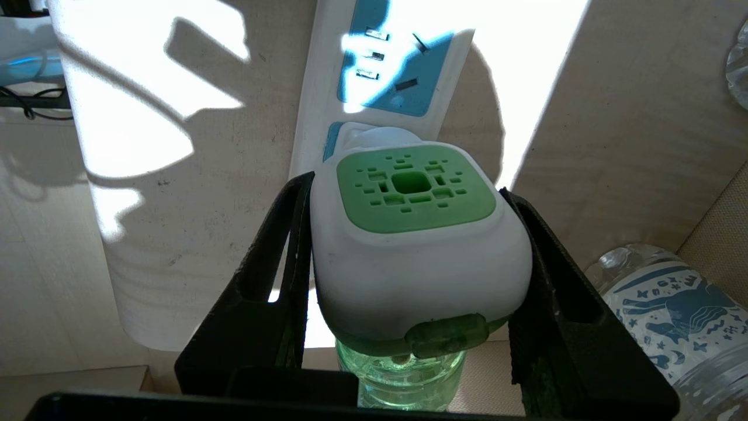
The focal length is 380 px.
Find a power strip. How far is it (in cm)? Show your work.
Position in the image: (390, 44)
Endpoints: (304, 79), (449, 101)
Apparent size = √((449 − 304)² + (101 − 79)²) = 147 px
Actual size ≈ 6.4 cm
Distance from the camera = focal length × actual size ÷ apparent size = 380 × 6.4 ÷ 147 = 16.5 cm
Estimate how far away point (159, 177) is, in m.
0.17
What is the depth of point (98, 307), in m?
1.16
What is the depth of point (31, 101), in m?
0.65
